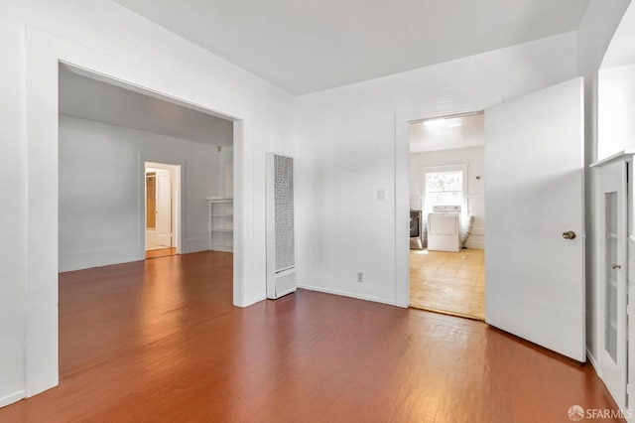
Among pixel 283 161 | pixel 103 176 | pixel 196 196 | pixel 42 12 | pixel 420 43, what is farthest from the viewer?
pixel 196 196

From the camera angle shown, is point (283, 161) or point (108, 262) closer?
point (283, 161)

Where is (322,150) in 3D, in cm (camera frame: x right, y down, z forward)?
(7, -79, 396)

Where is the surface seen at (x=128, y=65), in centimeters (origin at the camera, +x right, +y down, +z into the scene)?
(-142, -110, 230)

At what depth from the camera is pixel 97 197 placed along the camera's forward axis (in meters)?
5.62

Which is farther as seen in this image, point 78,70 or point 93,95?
point 93,95

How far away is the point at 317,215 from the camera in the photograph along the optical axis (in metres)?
4.02

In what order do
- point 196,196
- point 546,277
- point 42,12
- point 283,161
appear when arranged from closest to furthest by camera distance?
point 42,12, point 546,277, point 283,161, point 196,196

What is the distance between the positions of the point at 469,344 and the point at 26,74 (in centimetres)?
354

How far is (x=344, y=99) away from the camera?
3.80 meters

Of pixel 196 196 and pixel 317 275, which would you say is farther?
pixel 196 196

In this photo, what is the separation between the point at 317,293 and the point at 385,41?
2901 mm

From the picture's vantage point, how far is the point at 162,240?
8.29 m

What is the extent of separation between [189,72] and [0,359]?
2.41 meters

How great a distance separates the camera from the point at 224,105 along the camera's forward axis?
3.12 meters

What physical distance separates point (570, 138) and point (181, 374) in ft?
10.5

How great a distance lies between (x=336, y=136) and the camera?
385cm

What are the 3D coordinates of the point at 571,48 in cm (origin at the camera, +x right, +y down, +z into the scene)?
(215, -138, 259)

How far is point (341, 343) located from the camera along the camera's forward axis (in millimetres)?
2498

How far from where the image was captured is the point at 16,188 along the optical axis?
1.75 metres

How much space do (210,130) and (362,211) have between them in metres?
3.99

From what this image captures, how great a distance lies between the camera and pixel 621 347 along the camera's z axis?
1618 millimetres

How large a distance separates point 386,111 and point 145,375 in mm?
3290
